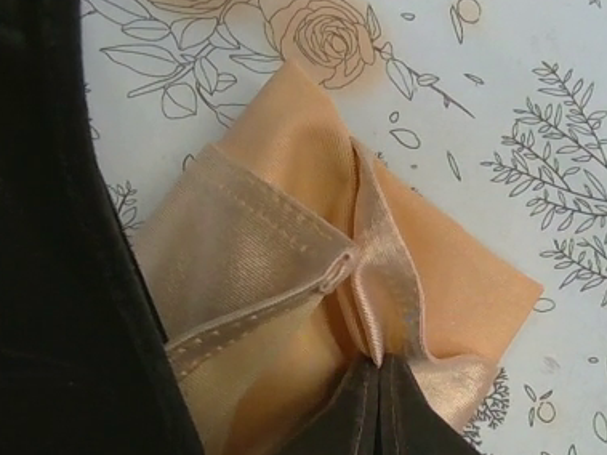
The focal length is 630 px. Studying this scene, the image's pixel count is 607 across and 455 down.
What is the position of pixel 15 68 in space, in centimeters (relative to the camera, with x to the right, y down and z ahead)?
(-2.5, -1.4, 6.0)

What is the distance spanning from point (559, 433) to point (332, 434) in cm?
9.9

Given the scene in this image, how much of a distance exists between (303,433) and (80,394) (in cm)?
3.2

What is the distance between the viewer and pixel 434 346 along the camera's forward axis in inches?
5.70

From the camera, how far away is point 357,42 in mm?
175

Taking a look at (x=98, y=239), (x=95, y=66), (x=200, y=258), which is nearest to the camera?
(x=98, y=239)

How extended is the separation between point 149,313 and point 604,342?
5.35 inches

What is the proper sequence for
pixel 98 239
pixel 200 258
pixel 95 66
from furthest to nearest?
pixel 95 66 → pixel 200 258 → pixel 98 239

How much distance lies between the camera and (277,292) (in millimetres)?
141

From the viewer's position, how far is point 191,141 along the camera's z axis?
163 mm

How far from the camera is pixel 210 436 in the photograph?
0.459ft

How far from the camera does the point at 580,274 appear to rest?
171 millimetres

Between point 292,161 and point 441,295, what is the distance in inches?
1.82

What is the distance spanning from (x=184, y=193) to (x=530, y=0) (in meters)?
0.118

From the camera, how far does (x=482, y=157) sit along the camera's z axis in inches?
6.84

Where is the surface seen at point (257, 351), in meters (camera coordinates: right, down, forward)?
(-0.010, 0.028, 0.141)

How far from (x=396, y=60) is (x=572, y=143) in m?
0.057

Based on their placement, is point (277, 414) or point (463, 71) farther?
point (463, 71)

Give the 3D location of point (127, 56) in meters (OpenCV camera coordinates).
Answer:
(-0.042, -0.041, 0.164)

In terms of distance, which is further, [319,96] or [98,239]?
[319,96]

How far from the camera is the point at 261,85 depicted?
0.168 meters

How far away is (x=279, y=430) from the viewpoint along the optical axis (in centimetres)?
14.4

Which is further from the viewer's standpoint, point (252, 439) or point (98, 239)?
point (252, 439)
